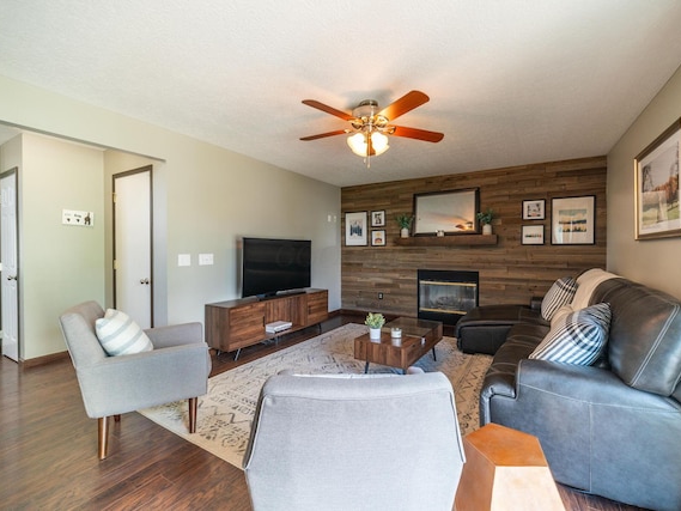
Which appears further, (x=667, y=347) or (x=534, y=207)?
(x=534, y=207)

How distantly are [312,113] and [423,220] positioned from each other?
3125mm

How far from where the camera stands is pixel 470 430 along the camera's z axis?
6.65 feet

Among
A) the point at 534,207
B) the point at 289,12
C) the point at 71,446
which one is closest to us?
the point at 289,12

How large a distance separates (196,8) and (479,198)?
4422 mm

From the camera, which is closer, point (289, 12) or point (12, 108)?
point (289, 12)

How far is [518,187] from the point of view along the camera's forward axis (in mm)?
4622

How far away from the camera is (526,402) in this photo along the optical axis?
1.60m

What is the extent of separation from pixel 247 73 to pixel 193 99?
710 millimetres

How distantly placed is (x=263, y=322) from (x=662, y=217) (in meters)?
3.90

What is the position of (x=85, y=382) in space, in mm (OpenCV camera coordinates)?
(-1423, 711, 1823)

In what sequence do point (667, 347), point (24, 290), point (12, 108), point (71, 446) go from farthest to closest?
point (24, 290)
point (12, 108)
point (71, 446)
point (667, 347)

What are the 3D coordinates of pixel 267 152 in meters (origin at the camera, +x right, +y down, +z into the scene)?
(-0.92, -1.32, 4.08)

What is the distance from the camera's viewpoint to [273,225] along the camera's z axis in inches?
186

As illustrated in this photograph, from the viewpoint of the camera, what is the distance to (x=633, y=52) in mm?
1906

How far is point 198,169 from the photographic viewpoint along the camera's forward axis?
145 inches

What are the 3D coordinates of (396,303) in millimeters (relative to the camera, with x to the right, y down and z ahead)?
(1040, 871, 5710)

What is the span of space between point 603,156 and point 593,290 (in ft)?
8.45

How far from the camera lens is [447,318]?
525 centimetres

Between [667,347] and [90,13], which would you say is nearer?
[667,347]

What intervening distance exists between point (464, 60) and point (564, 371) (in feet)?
6.37

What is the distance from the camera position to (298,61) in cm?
208

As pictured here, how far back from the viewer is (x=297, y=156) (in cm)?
420
